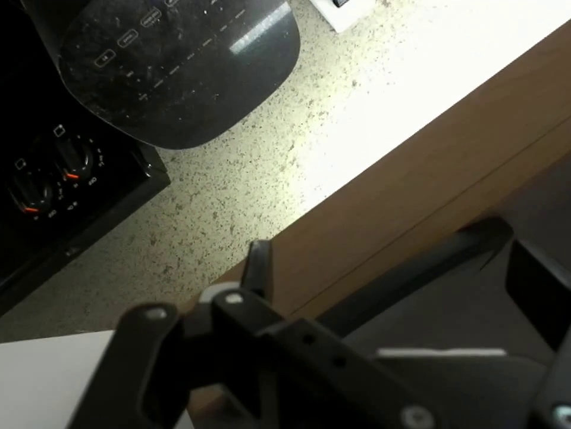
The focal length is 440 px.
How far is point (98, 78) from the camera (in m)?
0.47
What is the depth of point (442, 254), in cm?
26.0
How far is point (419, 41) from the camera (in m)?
0.63
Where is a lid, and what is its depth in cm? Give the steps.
Position in the image: (416, 274)
Edge pixels: (406, 260), (421, 287)
Size in pixels = √((421 − 406)² + (287 − 260)²) = 31 px
Physical size ≈ 1.8 cm
Depth = focal length × physical size / size in pixels = 440 × 1.8 / 31 = 25.5 cm
